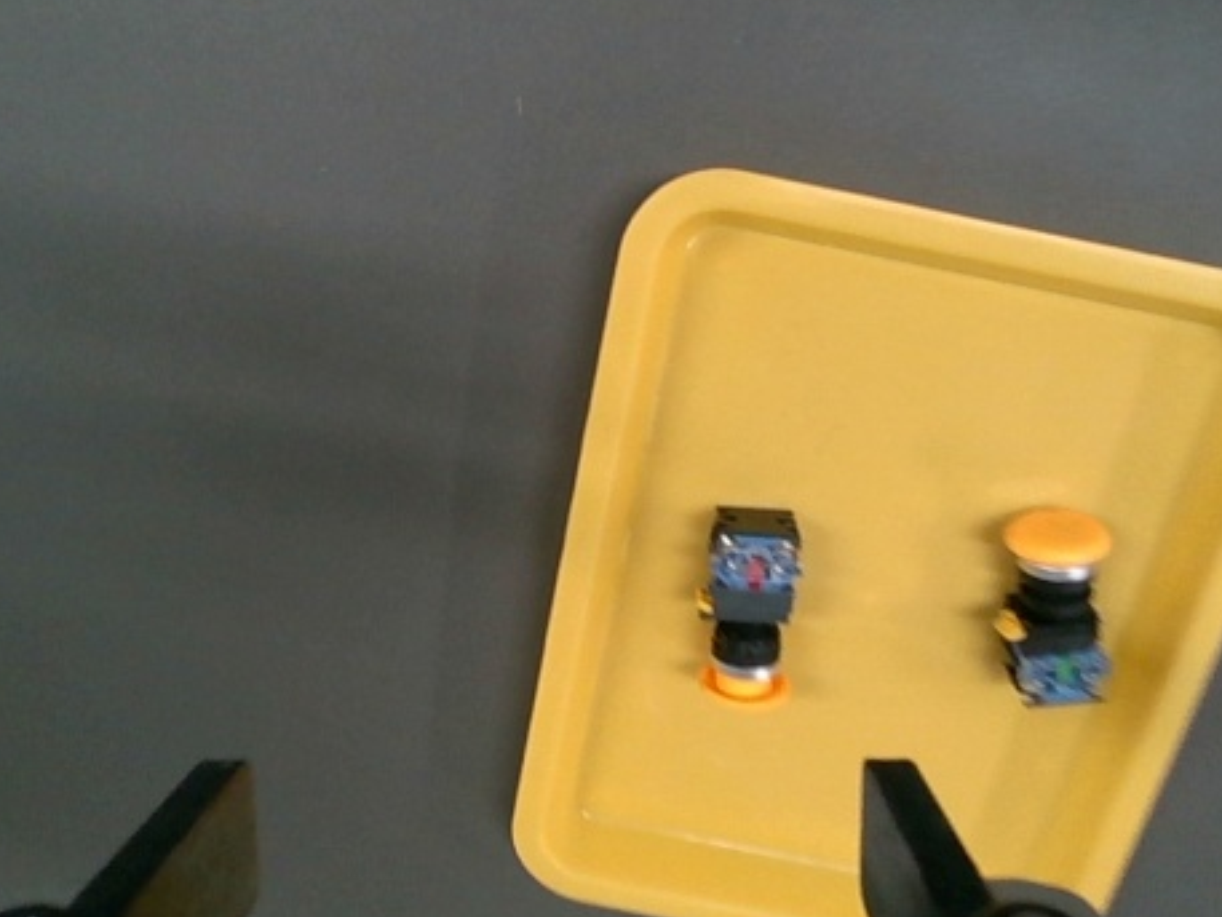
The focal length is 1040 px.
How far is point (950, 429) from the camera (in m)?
0.419
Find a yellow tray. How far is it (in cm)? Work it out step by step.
Pixel: (894, 372)
Edges: (570, 518), (1220, 648)
Apparent span = sqrt((1220 - 570)^2 + (648 - 518)^2) = 663 px
Actual span ≈ 26.5 cm
Depth = focal length * actual span / apparent span = 1040 * 26.5 / 663 = 41.6 cm
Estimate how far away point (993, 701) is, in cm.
45.7
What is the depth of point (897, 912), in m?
0.128
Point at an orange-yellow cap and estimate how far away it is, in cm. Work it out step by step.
Pixel: (1046, 536)
Edges: (1004, 538), (1111, 538)
Apparent span = 1111 - 1004 = 107 px
Actual span ≈ 3.9 cm
Depth = focal length * actual span / apparent span = 1040 * 3.9 / 107 = 37.9 cm
